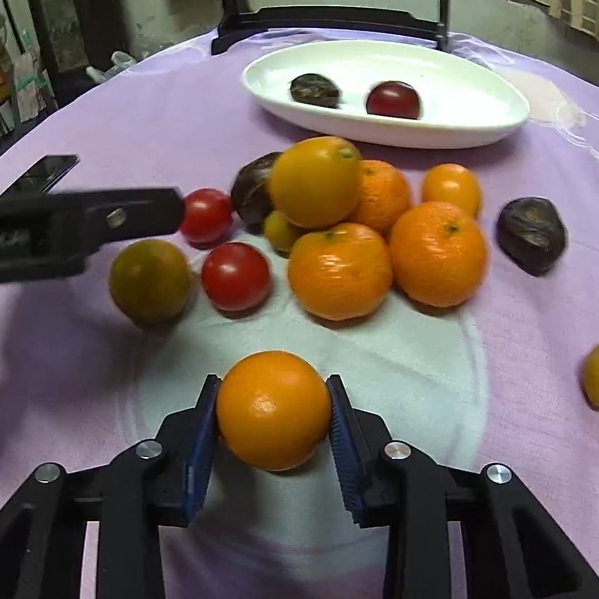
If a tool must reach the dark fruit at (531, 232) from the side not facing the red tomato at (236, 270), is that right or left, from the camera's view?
right
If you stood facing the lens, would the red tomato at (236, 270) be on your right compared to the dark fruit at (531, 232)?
yes
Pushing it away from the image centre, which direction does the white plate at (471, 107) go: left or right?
right
